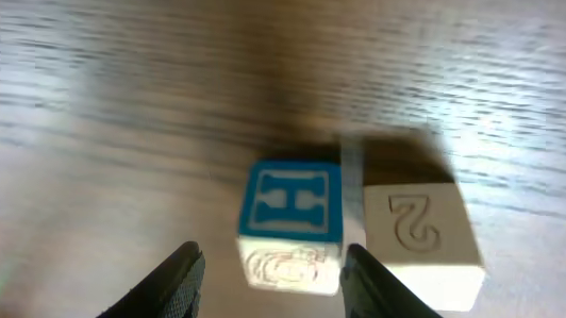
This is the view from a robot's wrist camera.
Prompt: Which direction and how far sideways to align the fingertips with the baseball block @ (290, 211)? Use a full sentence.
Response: Centering the tool tip on the baseball block @ (290, 211) calls for a sideways translation of 0.006 m right.

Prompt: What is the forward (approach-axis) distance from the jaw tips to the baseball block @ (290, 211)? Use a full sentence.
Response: Moving straight along its axis, the tool tip reaches the level of the baseball block @ (290, 211) after 0.012 m.

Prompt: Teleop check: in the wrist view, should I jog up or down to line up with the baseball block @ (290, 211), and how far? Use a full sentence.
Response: On the wrist cam picture, the baseball block @ (290, 211) is away from where the fingers aim, vertically, by 0.008 m up.

